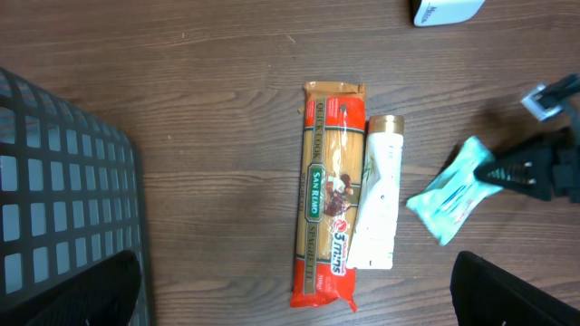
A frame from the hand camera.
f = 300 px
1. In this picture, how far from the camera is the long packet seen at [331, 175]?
40.2 cm
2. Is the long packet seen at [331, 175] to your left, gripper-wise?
no
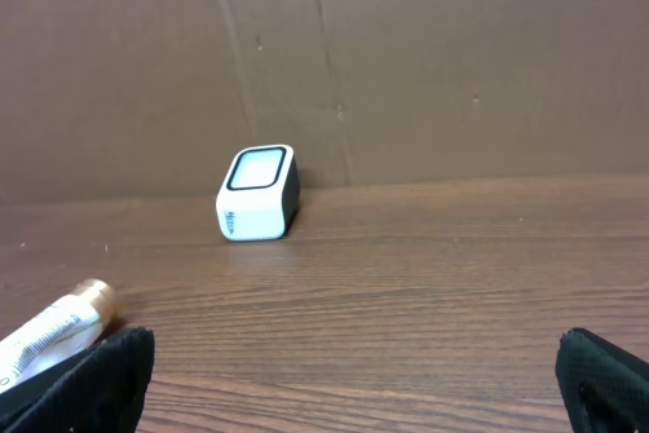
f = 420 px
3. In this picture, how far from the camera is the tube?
36.5 cm
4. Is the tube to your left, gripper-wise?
yes
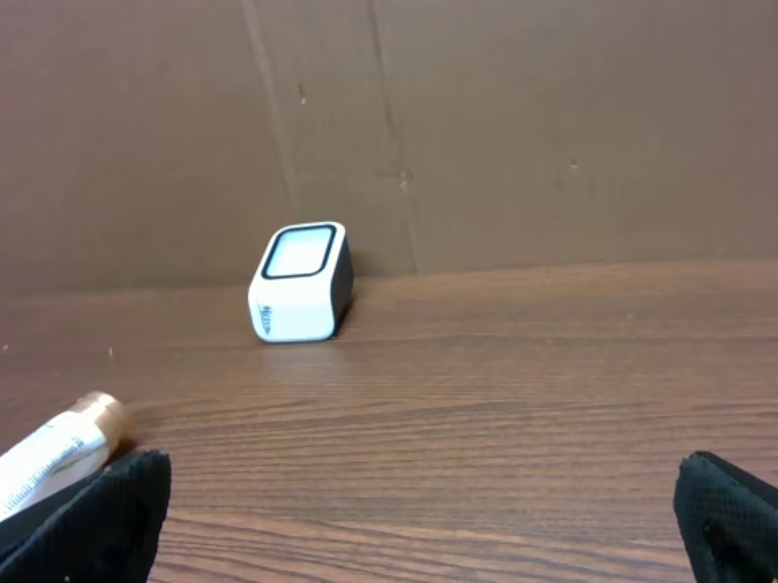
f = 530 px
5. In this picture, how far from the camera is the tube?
37.4 cm
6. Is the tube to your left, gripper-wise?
yes
